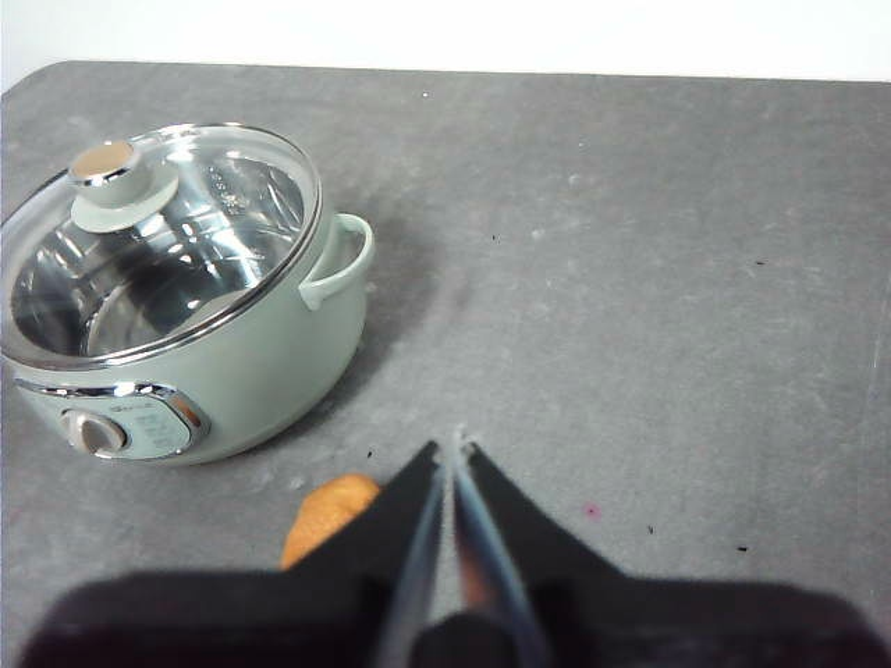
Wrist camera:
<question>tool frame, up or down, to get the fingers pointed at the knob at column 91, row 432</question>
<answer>down</answer>
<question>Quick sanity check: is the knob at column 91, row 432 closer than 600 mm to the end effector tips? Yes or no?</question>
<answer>yes</answer>
